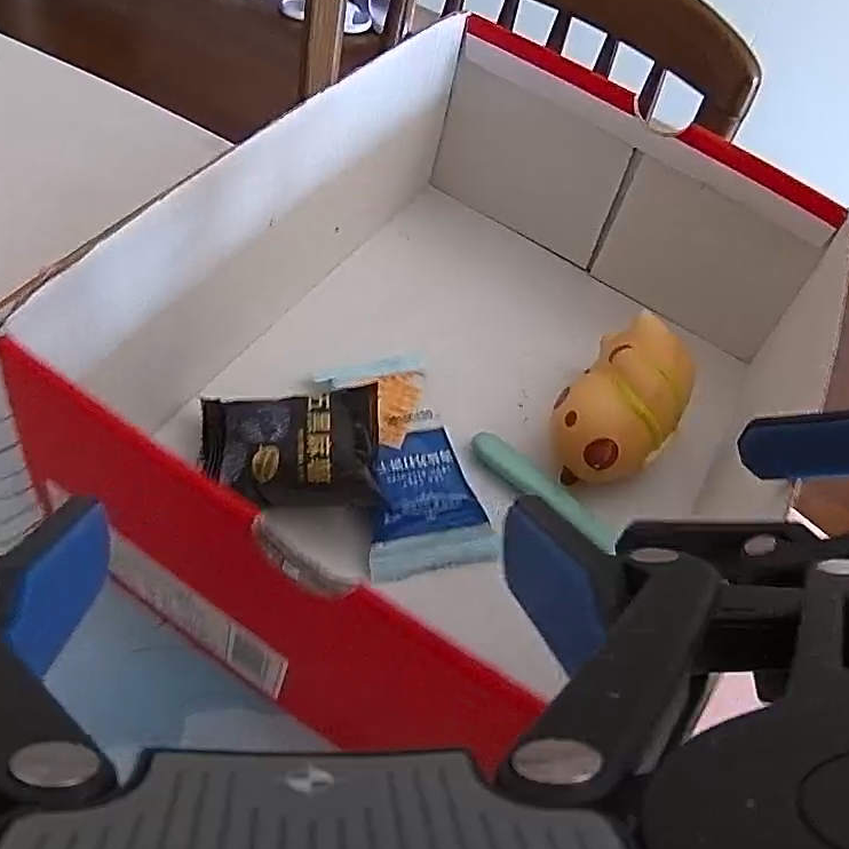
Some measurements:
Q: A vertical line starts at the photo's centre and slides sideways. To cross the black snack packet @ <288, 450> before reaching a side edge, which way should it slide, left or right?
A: Left.
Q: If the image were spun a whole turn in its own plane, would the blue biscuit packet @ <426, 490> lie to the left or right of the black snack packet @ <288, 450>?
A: Right.
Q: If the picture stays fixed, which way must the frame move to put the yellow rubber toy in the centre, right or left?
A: Right.
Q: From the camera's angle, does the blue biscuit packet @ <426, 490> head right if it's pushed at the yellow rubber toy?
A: Yes.
